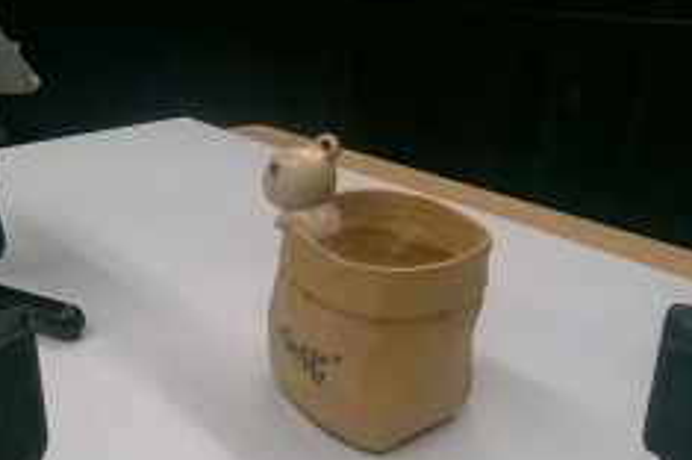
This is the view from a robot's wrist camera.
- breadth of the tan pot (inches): 2.9
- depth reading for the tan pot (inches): 8.1
